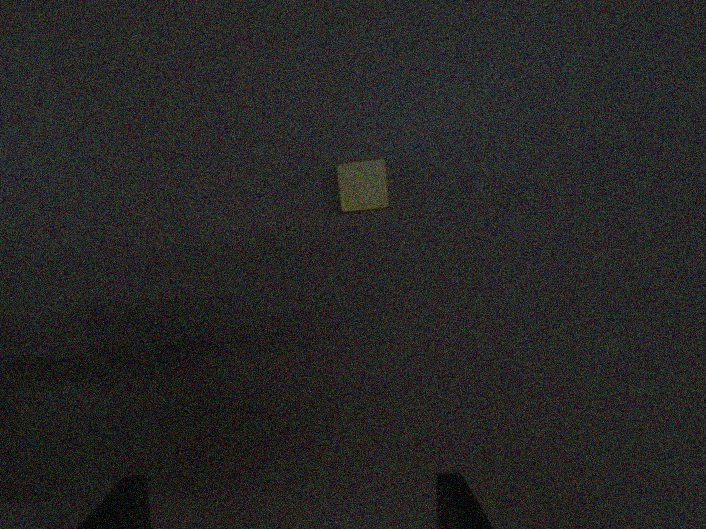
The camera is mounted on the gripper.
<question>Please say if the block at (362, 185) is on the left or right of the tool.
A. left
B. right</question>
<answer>B</answer>
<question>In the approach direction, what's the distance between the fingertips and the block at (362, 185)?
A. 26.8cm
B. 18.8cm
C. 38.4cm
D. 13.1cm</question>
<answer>C</answer>
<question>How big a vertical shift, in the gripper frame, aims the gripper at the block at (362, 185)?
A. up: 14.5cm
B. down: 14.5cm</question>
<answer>A</answer>
